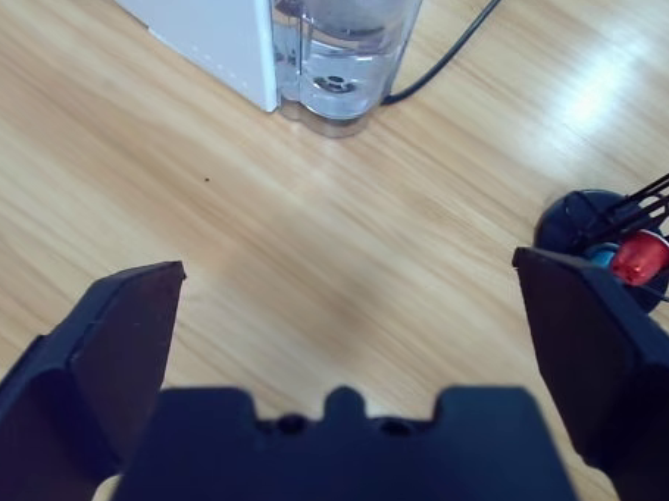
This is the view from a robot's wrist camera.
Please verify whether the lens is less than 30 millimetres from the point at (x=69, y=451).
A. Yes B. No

B.

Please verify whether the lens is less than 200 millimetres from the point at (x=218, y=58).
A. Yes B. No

B.

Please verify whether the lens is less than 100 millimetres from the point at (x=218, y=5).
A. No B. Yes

A.

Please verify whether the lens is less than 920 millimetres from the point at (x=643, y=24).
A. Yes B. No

A.

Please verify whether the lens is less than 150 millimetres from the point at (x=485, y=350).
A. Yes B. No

B.

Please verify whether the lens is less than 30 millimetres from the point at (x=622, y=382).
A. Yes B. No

B.

